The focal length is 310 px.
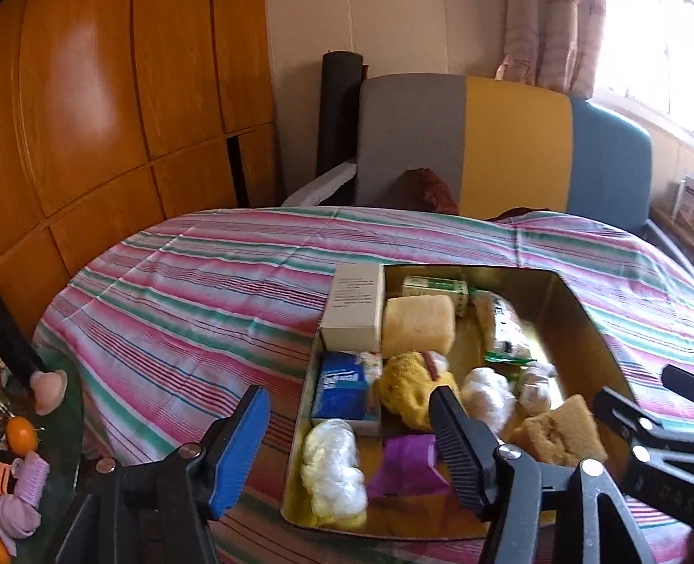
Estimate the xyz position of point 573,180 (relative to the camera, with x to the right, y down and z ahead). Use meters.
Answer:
(0.741, -0.354, 0.768)

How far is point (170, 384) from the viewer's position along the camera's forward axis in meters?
0.276

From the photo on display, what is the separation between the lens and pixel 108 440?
209 mm

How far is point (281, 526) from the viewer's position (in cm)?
16.3

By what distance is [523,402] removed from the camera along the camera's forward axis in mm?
212

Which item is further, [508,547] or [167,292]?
[167,292]

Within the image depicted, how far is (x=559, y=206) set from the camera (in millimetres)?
821

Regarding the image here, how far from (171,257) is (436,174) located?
2.722 ft

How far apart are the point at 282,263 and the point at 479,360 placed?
1.040ft

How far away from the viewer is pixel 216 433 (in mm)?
79

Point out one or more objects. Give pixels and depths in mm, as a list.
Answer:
- white box (355, 304): 279 mm
- purple wrapper (408, 464): 167 mm
- striped tablecloth (196, 309): 385 mm
- tan sponge (562, 434): 161 mm
- blue tissue pack (343, 391): 230 mm
- yellow knit hat (413, 389): 202 mm

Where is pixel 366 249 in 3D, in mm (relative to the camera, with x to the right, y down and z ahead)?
(30, -51, 480)

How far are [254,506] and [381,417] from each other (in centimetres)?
12.5

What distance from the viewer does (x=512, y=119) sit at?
2.596 ft

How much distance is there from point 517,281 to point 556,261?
0.193 metres

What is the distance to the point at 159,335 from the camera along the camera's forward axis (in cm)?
34.5

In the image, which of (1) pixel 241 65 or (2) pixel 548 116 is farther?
(1) pixel 241 65

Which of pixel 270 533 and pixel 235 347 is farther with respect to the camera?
pixel 235 347
